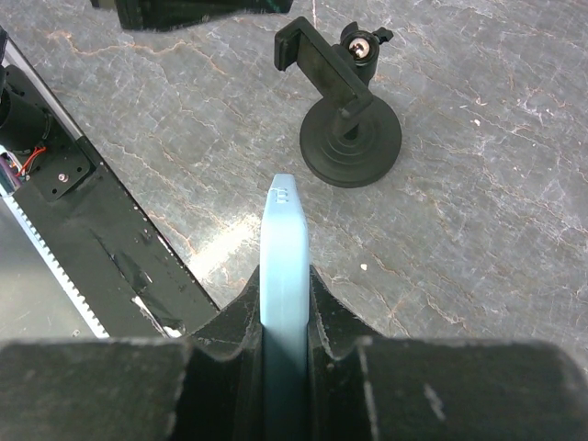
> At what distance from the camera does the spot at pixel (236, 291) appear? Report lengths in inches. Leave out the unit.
15.6
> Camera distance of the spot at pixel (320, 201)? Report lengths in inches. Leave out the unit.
15.8
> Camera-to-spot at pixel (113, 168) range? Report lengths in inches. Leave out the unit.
17.3
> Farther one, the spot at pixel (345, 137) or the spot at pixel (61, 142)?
spot at pixel (61, 142)
